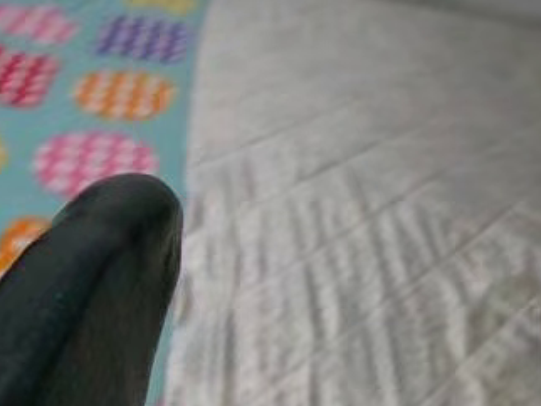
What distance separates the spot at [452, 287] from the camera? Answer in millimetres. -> about 649 millimeters
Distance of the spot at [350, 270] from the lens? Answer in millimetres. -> about 646 millimeters
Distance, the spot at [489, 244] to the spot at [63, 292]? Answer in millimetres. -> about 694 millimeters
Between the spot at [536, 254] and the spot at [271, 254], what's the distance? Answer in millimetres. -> about 293 millimeters
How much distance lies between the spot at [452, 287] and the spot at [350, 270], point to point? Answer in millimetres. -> about 102 millimeters
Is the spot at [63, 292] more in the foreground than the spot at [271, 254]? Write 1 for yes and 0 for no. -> 1
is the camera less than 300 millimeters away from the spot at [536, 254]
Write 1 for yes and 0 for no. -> 0
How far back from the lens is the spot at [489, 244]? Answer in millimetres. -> about 715 millimeters
